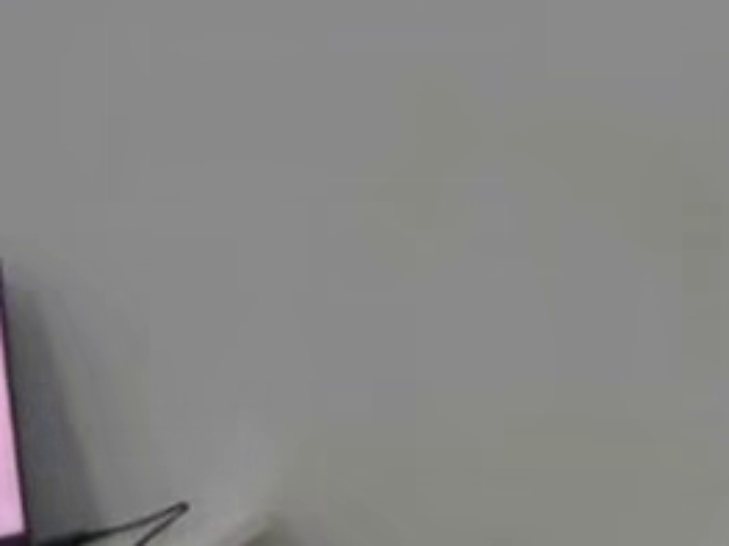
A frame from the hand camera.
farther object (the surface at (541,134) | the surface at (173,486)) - the surface at (173,486)
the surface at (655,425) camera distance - 0.655m
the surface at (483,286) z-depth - 0.696m
